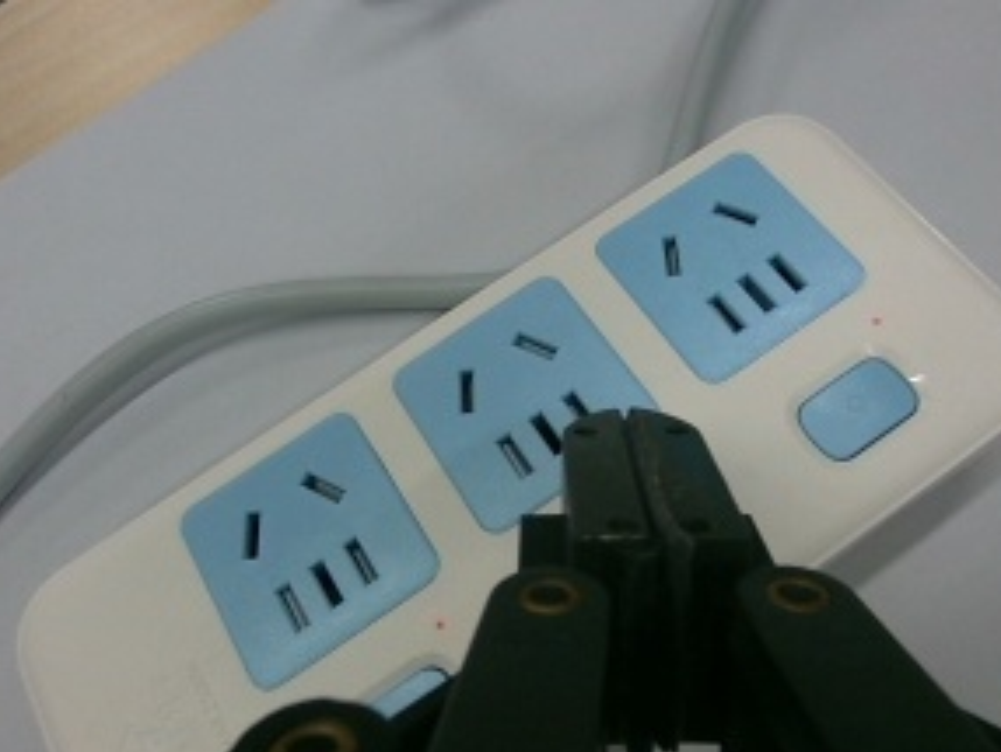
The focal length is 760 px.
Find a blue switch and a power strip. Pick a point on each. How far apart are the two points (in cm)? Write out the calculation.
Blue switch: pixel (866, 403), depth ≈ 11.9 cm
Power strip: pixel (757, 306), depth ≈ 12.7 cm
Offset in the image plane ≈ 2.2 cm
Depth offset = 12.7 - 11.9 = 0.8 cm
Straight-line distance = √(offset in the image plane² + depth offset²) = √(2.2² + 0.8²) = 2.3 cm
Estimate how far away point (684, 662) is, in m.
0.076
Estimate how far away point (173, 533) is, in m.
0.126
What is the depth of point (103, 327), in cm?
17.9
